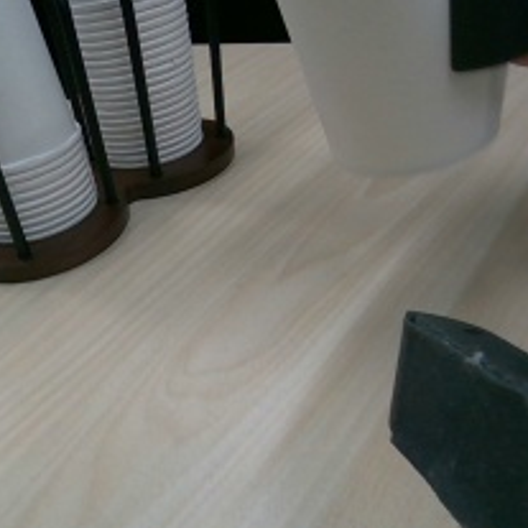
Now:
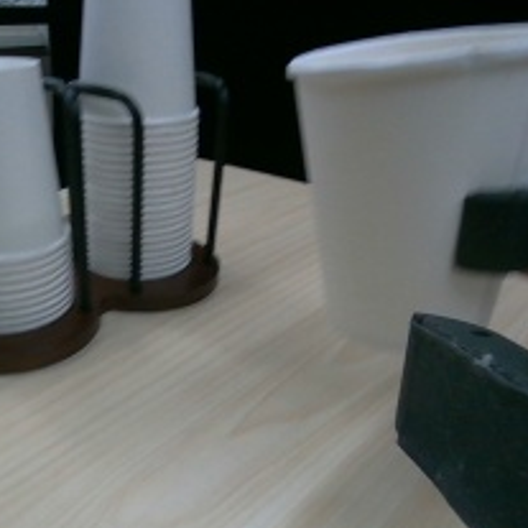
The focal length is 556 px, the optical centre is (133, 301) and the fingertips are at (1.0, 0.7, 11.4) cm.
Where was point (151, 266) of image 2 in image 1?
[167, 148]
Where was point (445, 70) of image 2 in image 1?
out of view
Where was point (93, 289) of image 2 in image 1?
[115, 181]
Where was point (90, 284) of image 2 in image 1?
[112, 177]
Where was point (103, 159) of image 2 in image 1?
[98, 47]
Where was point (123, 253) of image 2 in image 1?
[137, 141]
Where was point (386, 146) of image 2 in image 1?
out of view
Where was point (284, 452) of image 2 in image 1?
[332, 284]
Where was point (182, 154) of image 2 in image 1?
[174, 24]
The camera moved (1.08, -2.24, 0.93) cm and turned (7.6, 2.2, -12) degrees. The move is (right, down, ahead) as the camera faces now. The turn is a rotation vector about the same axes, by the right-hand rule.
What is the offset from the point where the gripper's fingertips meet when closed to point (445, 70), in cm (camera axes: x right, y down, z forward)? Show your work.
Same point in image 1: out of view, so can't triangulate
Depth: about 13.7 cm
Right of the camera: about 7.8 cm
Down from the camera: about -5.8 cm
From the fingertips = (right, down, depth) - fingertips = (7.8, -5.8, 13.7) - (1.0, 0.7, 11.4) = (6.8, -6.5, 2.3) cm
Between the fingers? no
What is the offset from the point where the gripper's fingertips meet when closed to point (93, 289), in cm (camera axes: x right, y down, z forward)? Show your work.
Same point in image 1: (115, 181)
Lens distortion: small
Without the rotation = (115, 181) rotated by (-7.6, -2.2, 12) degrees = (112, 253)
Disparity in y = 253 - 289 = -36 px
Pixels from centre = 253 - 301 = -48 px
Depth = (focal length * move down - pixels from centre * move ahead) / disparity = (556 * (-2.24) - (-48) * 0.93) / (-36) = (-1245.44 - (-44.64)) / (-36) = -1200.8 / (-36) = 33.4 cm
Right of the camera = (x - centre x) * depth / focal length = (93 - 133) * 33.4 / 556 = -2.4 cm
Down from the camera = (y - centre y) * depth / focal length = (289 - 301) * 33.4 / 556 = -0.7 cm
From the fingertips = (right, down, depth) - fingertips = (-2.4, -0.7, 33.4) - (1.0, 0.7, 11.4) = (-3.4, -1.4, 22.0) cm
Between the fingers? no
